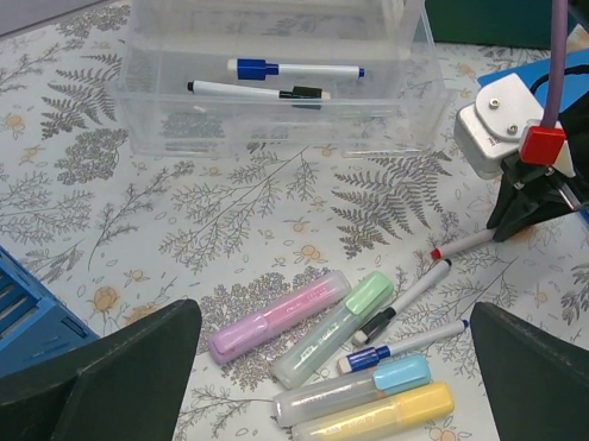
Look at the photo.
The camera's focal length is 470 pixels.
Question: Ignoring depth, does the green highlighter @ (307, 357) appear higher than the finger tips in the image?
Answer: No.

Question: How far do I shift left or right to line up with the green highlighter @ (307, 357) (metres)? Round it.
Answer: That's 0.02 m left.

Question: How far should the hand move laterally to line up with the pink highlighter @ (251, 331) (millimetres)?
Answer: From here, 64 mm left.

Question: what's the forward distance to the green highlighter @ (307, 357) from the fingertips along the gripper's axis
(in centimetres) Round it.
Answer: 8 cm or so.

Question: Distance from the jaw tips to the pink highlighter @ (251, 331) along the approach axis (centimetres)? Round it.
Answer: Approx. 10 cm.

